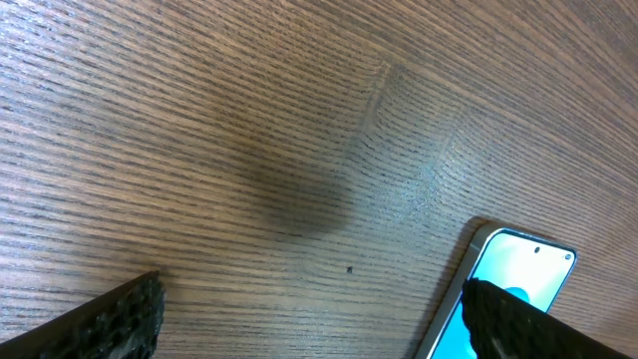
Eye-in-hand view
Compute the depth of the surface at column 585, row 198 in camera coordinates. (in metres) 0.170 metres
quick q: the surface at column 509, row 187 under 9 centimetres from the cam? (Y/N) N
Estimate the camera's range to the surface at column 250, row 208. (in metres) 0.102 metres
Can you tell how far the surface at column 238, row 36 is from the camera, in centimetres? 8.7 centimetres
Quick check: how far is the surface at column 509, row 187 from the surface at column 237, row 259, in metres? 0.121 metres
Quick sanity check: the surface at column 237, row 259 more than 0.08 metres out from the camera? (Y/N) Y
